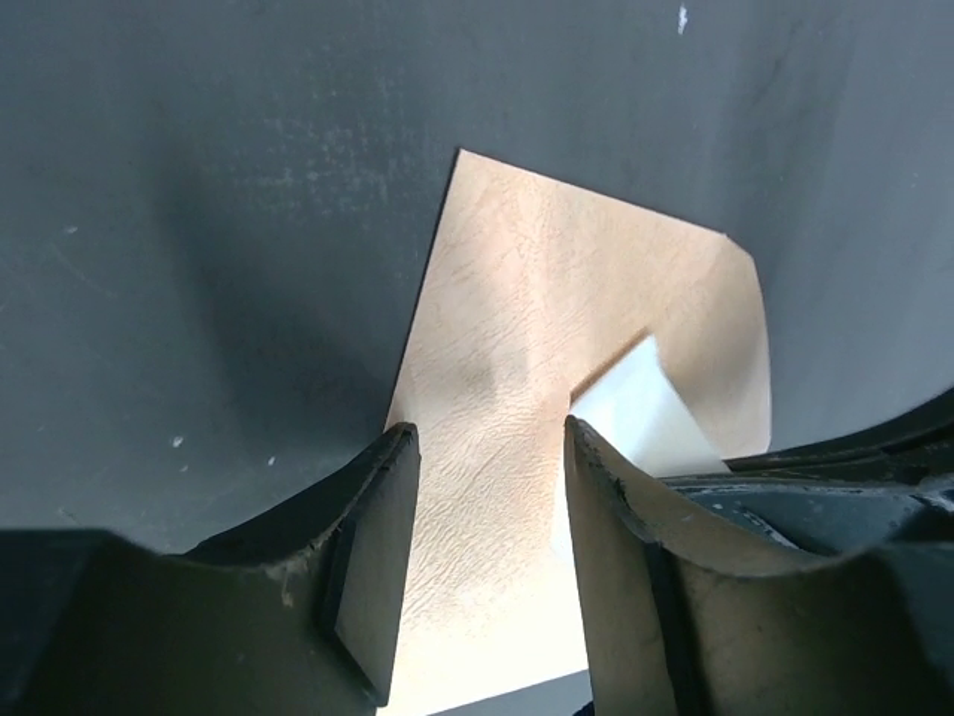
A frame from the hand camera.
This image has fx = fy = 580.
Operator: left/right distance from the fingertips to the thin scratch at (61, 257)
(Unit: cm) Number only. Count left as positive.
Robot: 7.0
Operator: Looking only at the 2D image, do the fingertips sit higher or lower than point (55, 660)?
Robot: higher
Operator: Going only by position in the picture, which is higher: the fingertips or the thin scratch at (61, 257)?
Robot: the thin scratch at (61, 257)
